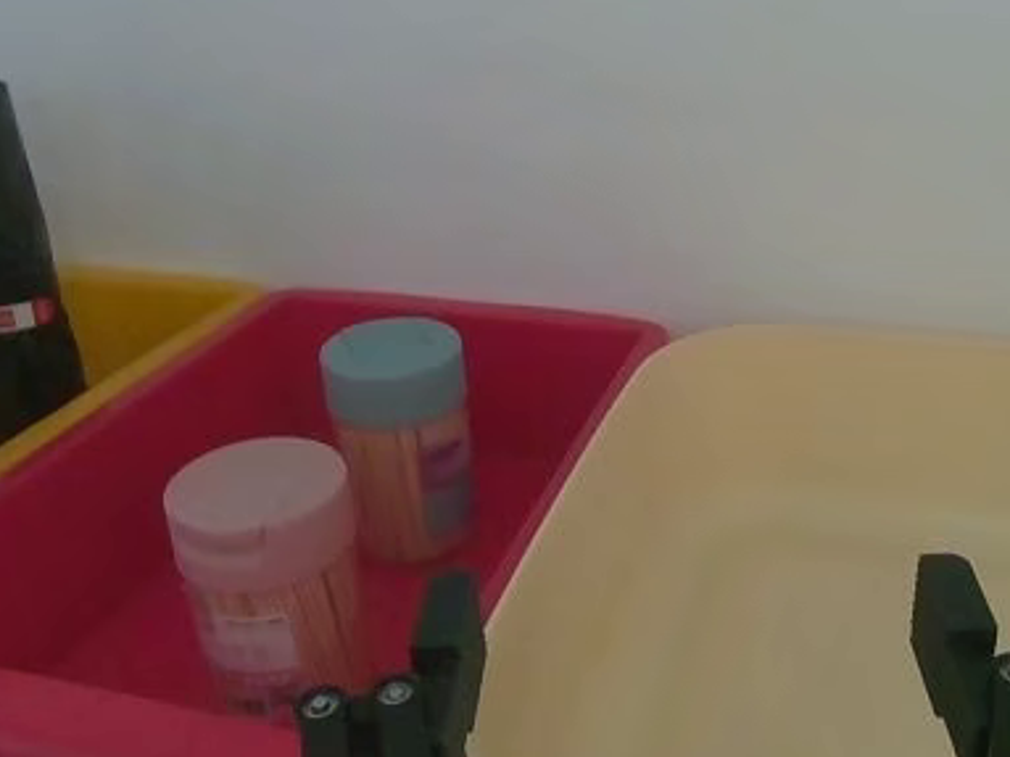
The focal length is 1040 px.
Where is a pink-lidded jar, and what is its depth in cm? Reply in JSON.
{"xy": [259, 510], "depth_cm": 27.3}
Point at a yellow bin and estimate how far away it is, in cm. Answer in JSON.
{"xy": [135, 320], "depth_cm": 46.5}
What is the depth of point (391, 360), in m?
0.351
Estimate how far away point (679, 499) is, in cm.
39.2
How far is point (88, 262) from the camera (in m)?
0.477
